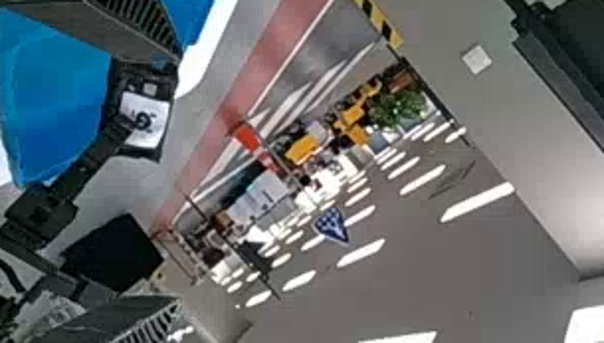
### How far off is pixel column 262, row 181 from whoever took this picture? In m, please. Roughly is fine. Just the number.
8.4

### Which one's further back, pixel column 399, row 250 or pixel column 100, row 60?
pixel column 399, row 250

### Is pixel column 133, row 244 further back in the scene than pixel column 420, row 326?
yes

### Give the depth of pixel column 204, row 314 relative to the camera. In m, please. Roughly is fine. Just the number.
6.7

